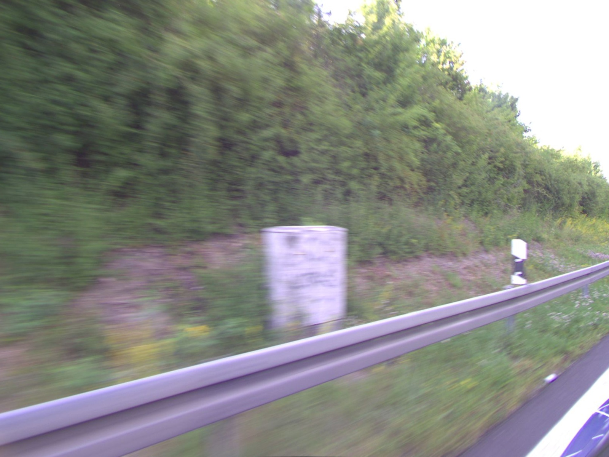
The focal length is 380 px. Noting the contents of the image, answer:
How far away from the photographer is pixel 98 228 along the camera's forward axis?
5269mm

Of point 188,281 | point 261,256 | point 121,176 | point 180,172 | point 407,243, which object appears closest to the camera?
point 261,256

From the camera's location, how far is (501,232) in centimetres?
1212

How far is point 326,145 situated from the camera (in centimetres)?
858

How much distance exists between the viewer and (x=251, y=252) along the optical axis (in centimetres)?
461

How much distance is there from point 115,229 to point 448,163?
10.6 meters

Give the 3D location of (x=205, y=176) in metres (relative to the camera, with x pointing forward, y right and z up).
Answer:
(6.51, -1.71, 0.86)

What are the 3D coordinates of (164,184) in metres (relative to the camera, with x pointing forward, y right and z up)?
(6.35, -2.35, 0.72)

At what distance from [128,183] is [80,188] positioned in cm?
68

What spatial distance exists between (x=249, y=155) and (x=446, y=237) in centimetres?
522

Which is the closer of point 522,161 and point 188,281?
point 188,281

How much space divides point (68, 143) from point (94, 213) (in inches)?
40.0

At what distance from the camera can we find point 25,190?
17.2 feet

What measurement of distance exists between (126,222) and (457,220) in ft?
31.0

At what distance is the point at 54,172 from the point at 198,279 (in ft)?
8.05

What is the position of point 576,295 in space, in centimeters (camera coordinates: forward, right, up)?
(703, 506, -120)

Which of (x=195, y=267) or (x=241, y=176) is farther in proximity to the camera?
(x=241, y=176)

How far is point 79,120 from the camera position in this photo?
571 centimetres

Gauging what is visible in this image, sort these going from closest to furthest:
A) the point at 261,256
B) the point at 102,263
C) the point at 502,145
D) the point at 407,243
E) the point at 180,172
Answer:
the point at 261,256, the point at 102,263, the point at 180,172, the point at 407,243, the point at 502,145

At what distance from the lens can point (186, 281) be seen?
562 cm

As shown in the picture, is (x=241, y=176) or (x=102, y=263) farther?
(x=241, y=176)

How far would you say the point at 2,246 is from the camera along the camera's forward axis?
4.46 m

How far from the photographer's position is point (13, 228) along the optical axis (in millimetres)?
4531
